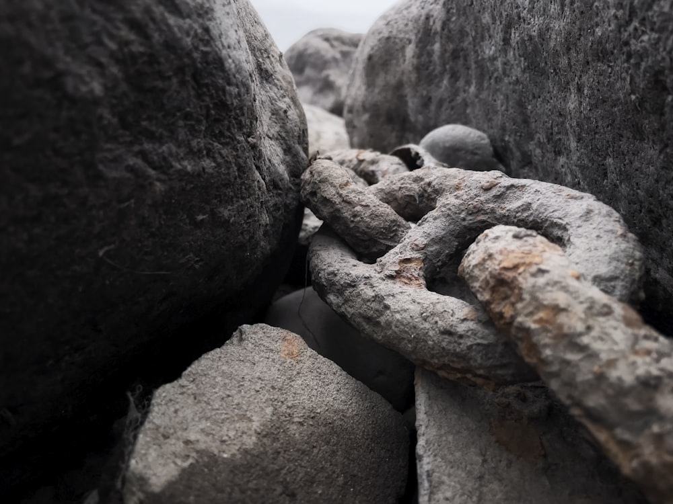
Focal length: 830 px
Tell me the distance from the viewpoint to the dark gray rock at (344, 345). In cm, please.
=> 91.4cm
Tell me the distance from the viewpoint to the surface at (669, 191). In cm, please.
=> 75.3cm
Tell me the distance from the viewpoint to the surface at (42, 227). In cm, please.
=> 64.2cm
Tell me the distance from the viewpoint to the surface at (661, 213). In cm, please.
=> 77.5cm
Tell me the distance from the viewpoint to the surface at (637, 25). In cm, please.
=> 72.0cm
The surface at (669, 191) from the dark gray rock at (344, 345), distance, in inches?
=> 14.6in
